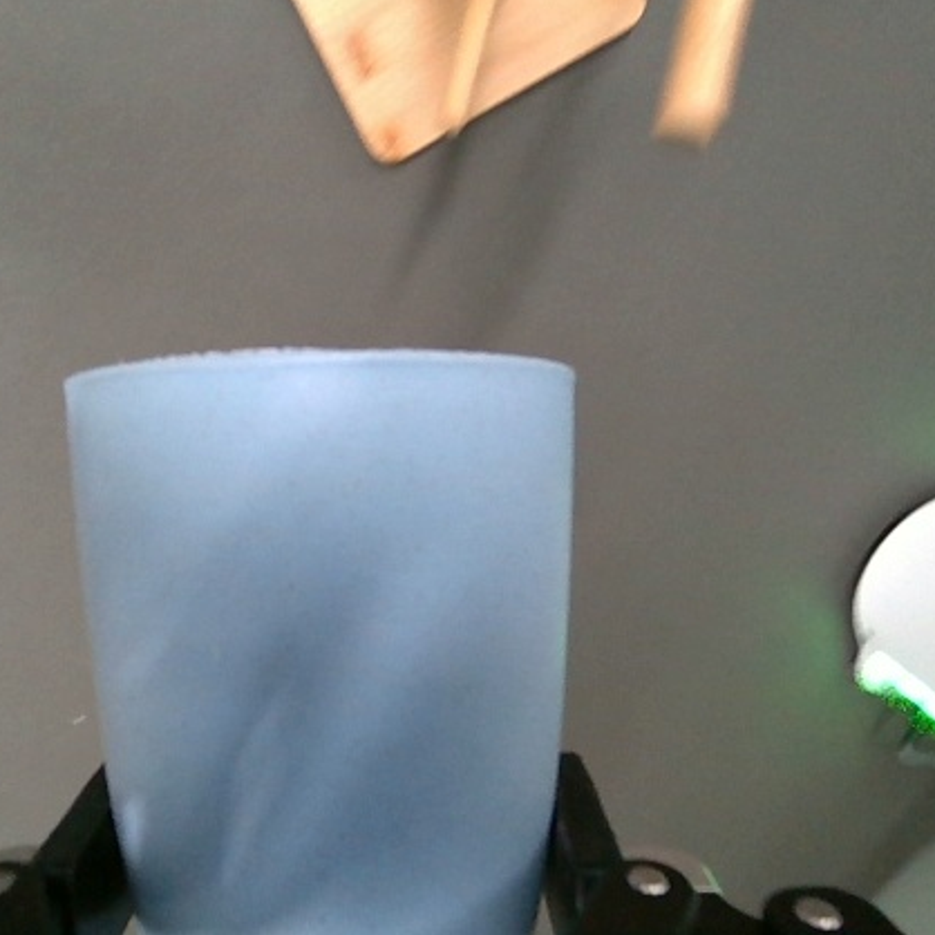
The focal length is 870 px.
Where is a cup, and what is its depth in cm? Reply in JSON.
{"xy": [325, 535], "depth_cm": 10.6}
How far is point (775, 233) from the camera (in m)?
0.507
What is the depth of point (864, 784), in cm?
70.4
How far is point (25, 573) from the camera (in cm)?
51.5
